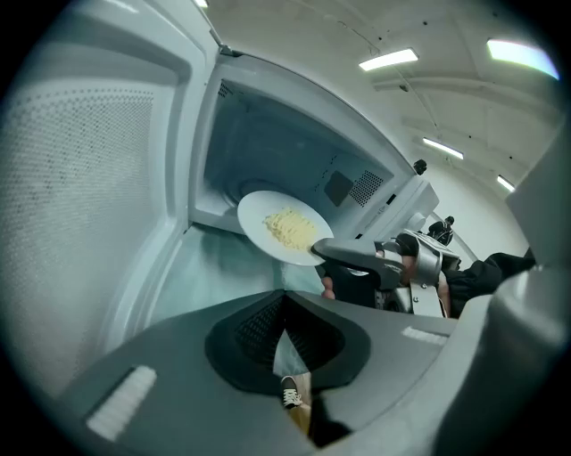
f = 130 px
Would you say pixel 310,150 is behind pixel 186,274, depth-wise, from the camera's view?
Yes
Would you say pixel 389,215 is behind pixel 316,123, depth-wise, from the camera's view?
Yes
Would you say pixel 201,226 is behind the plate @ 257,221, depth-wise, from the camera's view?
Yes
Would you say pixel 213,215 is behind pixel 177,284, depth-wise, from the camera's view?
Yes
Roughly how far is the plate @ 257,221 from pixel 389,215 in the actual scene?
238 mm
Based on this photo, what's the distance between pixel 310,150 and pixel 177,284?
455 mm
